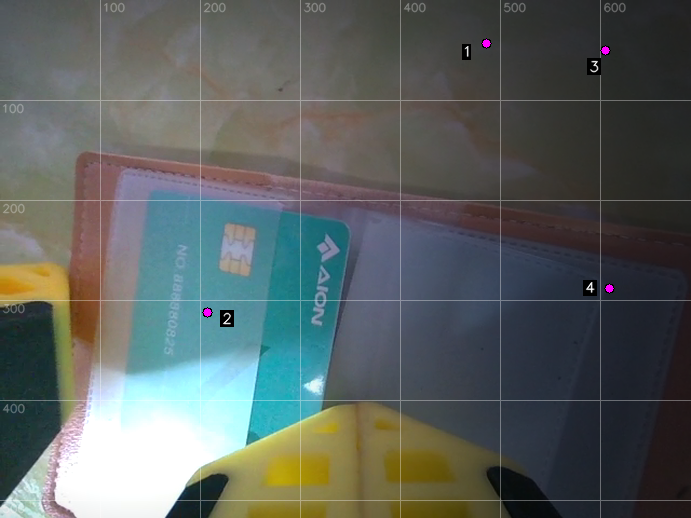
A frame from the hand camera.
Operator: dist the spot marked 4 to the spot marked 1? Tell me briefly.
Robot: Looks like 2.3 inches.
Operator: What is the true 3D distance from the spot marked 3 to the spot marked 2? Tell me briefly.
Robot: Approximately 4.1 inches.
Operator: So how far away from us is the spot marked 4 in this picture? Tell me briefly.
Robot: Close to 3.4 inches.
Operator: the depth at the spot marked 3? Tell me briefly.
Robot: The depth is 3.3 inches.
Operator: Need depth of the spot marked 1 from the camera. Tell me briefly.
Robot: About 3.6 inches from the camera.
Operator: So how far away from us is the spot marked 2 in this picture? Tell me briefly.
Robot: Maybe 4.0 inches.
